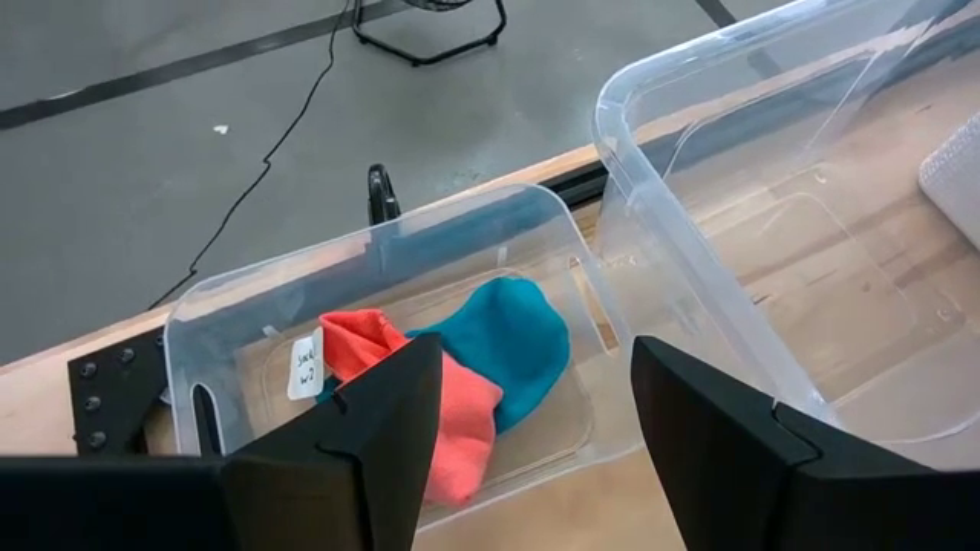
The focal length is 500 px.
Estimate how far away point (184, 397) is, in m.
0.220
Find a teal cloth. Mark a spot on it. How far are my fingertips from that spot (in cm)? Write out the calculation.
Where the fingertips would meet: pixel (539, 366), depth ≈ 11.0 cm
Teal cloth: pixel (506, 334), depth ≈ 29.3 cm
Ahead = object depth - fingertip depth = 29.3 - 11.0 = 18.3 cm
Right of the fingertips ≈ -0.3 cm
Down from the fingertips ≈ 1.3 cm
Total distance = sqrt(ahead^2 + right^2 + down^2) = sqrt(18.3^2 + (-0.3)^2 + 1.3^2) = 18.3 cm
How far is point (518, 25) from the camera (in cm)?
157.0
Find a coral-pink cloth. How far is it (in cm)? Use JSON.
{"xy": [362, 337], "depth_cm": 27.9}
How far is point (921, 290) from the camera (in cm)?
32.9
